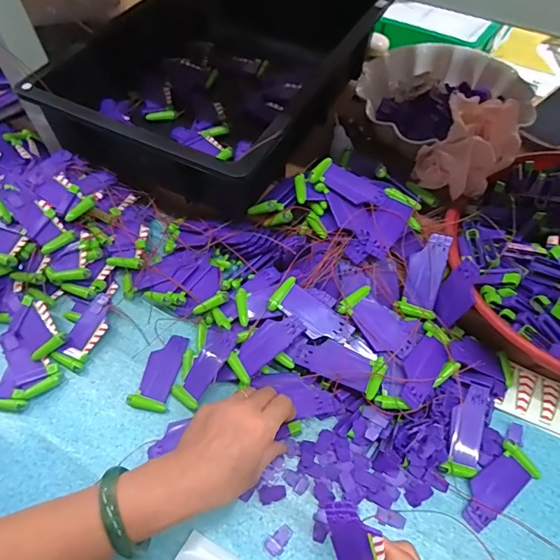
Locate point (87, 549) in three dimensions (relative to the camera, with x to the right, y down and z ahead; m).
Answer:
(-0.147, 0.205, 0.296)

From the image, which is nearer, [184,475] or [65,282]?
[184,475]

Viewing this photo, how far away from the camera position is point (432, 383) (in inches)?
15.70

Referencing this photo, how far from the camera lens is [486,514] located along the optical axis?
369 millimetres

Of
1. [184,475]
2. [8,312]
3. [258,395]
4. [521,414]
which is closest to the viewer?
[184,475]

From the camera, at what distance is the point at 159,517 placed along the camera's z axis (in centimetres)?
29.8

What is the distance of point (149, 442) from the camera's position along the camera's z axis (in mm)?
410

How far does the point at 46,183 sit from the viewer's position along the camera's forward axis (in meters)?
0.519

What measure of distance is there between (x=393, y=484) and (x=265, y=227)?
0.309 meters

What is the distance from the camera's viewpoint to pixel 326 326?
421mm

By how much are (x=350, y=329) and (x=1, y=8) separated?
0.499 meters

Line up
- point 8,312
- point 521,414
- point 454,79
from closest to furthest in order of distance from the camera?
point 521,414, point 8,312, point 454,79

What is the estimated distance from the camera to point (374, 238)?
43.7 centimetres

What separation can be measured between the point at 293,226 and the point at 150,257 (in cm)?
19.0

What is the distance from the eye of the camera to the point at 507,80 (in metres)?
0.585

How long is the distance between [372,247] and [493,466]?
9.77 inches

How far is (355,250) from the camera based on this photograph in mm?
439

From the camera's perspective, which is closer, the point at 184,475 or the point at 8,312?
the point at 184,475

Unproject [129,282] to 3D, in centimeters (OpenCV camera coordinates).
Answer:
(-18.7, 0.4, 50.8)

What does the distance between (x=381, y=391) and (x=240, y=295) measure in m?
0.179

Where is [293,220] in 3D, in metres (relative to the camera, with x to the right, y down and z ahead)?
(0.015, -0.068, 0.483)

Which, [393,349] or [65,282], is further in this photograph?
[65,282]

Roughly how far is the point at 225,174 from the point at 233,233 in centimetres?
10.5
